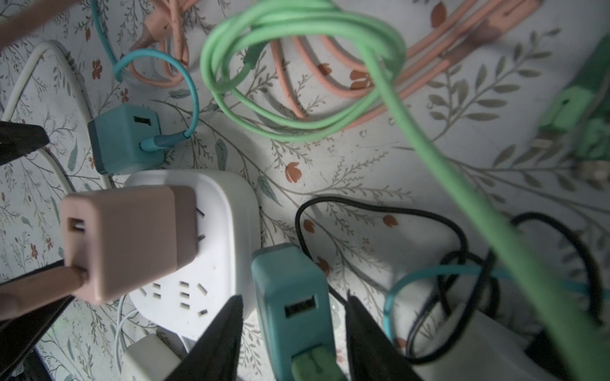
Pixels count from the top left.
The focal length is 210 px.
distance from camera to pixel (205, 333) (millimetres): 71
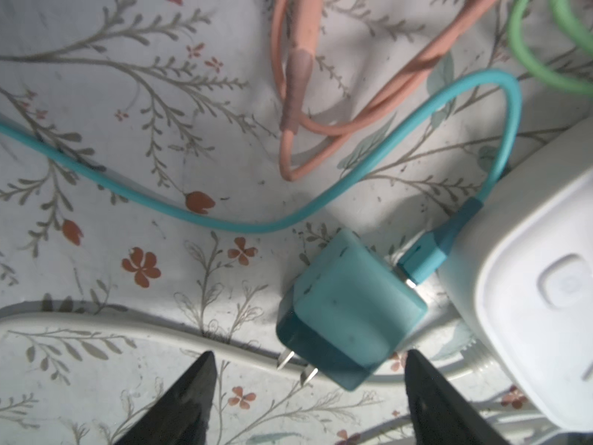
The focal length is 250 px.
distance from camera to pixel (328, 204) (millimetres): 105
